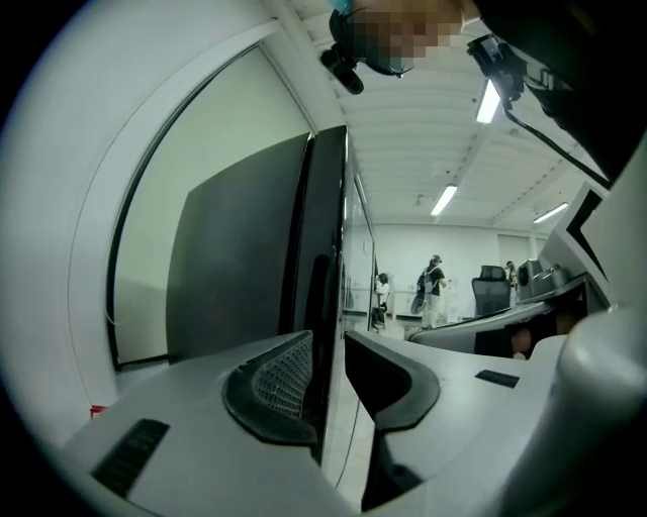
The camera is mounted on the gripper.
Input: How far into the scene is point (406, 161), counting from the camera, in cm? Leave out the unit.
Output: 229
Input: Let me know the depth of point (395, 264). Give it in cm. Leave out the unit.
Output: 399
Input: depth from camera for point (373, 156)
Give it in cm. Leave out the unit.
Output: 235
Input: What's the camera's distance to point (290, 118), in cm? Leave out the unit.
Output: 118
Input: need distance point (297, 124) to point (373, 156)
Give it in cm. Leave out the unit.
Output: 160
Input: Tell me whether point (424, 217) is closer to the camera than point (297, 124).
Output: no
Input: How far does point (280, 151) lie from the point of view of this shot, in cm? Leave out the unit.
Output: 15
